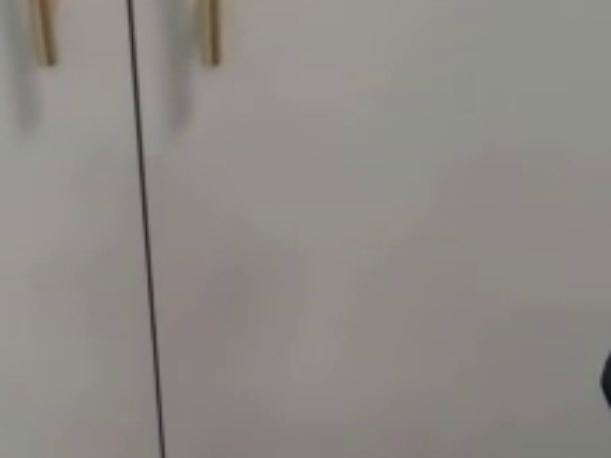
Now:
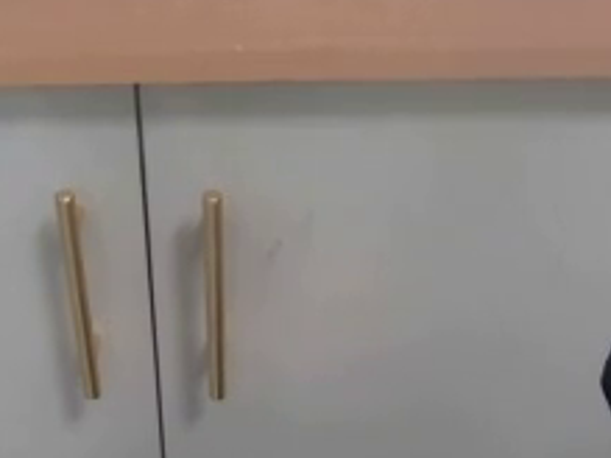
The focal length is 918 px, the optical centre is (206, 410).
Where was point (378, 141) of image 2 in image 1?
out of view
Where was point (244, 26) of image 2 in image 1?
out of view
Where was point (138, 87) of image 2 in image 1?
out of view
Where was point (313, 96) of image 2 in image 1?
out of view
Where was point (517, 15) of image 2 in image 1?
out of view
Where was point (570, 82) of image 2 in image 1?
out of view
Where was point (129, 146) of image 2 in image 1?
out of view
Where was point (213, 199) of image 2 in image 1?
out of view
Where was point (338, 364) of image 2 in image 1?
[366, 34]
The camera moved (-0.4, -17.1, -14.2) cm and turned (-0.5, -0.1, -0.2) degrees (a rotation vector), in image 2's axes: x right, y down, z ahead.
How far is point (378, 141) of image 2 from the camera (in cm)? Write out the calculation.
Same point in image 1: out of view, so can't triangulate
Depth by eye ≈ 50.5 cm
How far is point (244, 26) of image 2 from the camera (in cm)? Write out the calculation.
Same point in image 1: out of view, so can't triangulate
Depth by eye ≈ 49.1 cm
